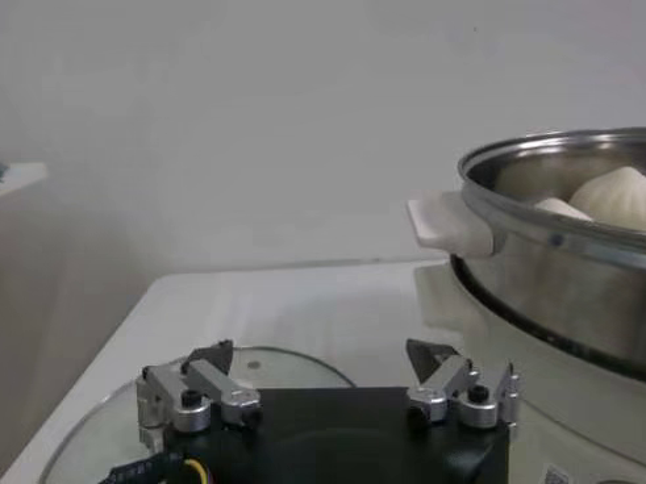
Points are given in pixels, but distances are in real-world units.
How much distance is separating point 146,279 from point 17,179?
0.276m

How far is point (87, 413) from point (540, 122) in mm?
666

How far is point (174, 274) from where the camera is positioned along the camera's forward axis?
701 mm

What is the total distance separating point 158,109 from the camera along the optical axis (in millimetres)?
606

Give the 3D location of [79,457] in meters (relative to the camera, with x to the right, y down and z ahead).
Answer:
(-0.216, 0.190, 0.366)

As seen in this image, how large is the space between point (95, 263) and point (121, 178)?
0.161 meters

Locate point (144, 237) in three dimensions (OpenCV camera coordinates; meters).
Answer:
(-0.289, -0.008, 0.681)

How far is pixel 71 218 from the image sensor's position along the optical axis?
2.191 feet

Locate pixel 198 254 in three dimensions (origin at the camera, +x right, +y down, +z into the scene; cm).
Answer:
(-20.4, 2.0, 69.3)

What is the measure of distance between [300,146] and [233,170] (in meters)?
0.107

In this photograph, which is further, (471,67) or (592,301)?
(471,67)

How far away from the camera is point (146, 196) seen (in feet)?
2.149

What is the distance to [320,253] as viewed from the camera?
0.693m

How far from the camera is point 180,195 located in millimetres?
655

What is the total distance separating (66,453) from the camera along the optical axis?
14.60 inches

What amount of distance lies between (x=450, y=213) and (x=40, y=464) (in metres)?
0.404

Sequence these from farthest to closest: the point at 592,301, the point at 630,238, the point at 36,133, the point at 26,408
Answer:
the point at 26,408 > the point at 36,133 > the point at 592,301 > the point at 630,238

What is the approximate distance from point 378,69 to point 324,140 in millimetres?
118

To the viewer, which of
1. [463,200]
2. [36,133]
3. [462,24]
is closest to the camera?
[463,200]

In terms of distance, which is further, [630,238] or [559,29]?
[559,29]

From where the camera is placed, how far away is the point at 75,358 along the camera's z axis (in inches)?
30.30

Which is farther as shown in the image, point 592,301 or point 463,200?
point 463,200

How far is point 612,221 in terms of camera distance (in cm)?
35.8
